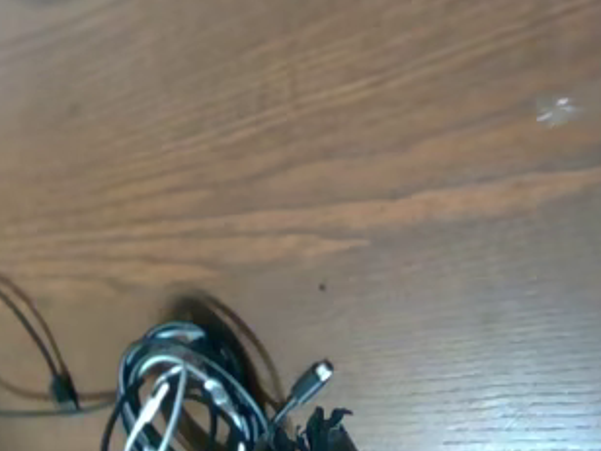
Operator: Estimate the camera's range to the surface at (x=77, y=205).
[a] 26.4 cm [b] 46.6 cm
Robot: [b]
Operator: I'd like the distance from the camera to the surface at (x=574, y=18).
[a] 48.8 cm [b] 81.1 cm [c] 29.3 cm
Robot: [c]
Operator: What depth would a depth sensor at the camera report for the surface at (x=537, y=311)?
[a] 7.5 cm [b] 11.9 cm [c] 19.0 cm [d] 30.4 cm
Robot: [d]
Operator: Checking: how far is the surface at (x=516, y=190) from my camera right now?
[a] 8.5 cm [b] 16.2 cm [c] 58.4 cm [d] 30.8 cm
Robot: [d]
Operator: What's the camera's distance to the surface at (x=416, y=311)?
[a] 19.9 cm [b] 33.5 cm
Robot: [b]
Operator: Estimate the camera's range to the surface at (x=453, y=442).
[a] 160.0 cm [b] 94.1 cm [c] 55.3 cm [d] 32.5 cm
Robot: [d]
